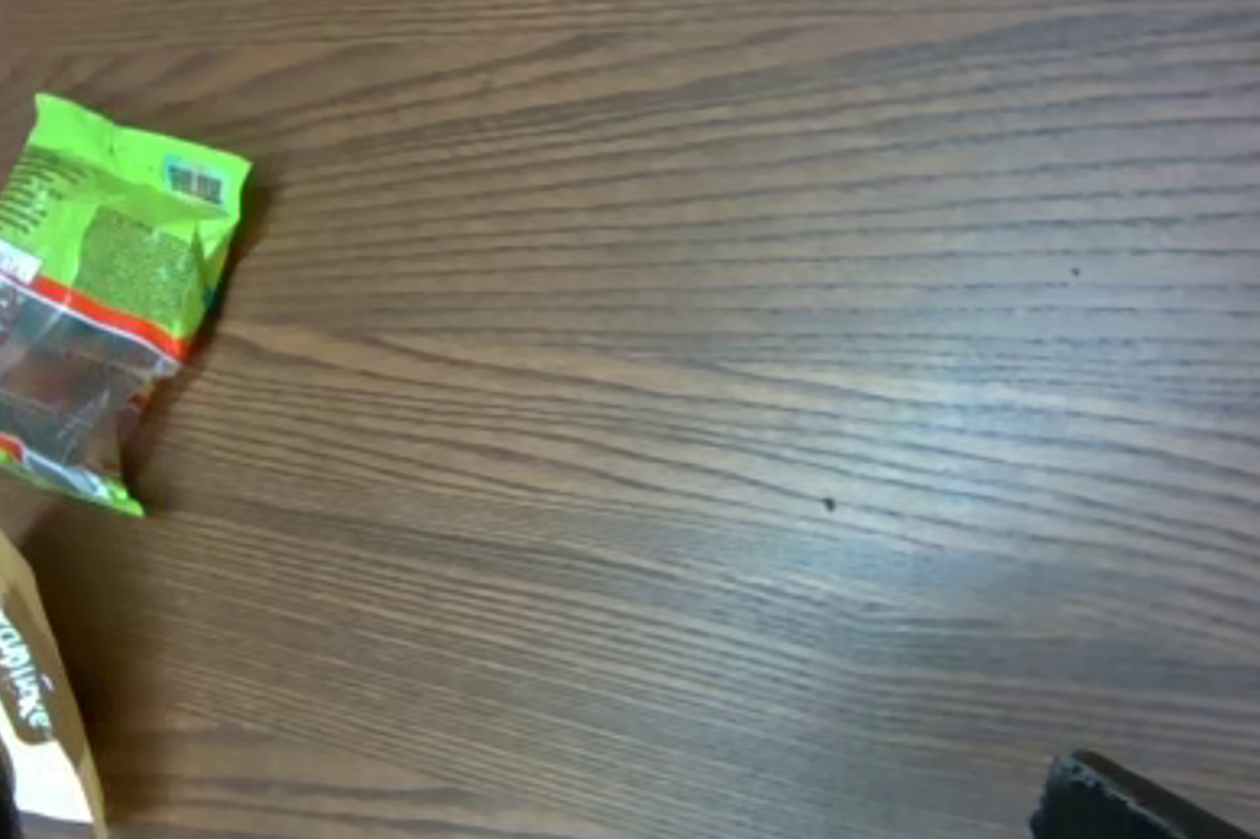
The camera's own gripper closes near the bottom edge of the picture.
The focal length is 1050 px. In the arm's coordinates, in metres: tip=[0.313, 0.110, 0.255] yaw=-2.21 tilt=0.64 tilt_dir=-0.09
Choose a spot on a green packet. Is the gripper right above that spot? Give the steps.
Green packet: at (85, 293)
Spot straight below the gripper: (822, 609)
Offset right in the image ≈ -0.294 m
Offset up in the image ≈ 0.124 m
Image right, in the arm's axes = (cos(yaw), sin(yaw)) = (cos(-2.21), sin(-2.21)) = (-0.597, -0.803)
Image up, in the arm's axes = (-sin(yaw), cos(yaw)) = (0.803, -0.597)
Move = offset right × image right + offset up × image up = -0.294 × (-0.597, -0.803) + 0.124 × (0.803, -0.597) = (0.275, 0.162) m
Goal = tip + move = (0.313, 0.110) + (0.275, 0.162) = (0.588, 0.272) m
Length of the move = √(0.275² + 0.162²) = 0.319 m
Lined up (within 0.02 m)? 0.319 ≥ 0.02, so no
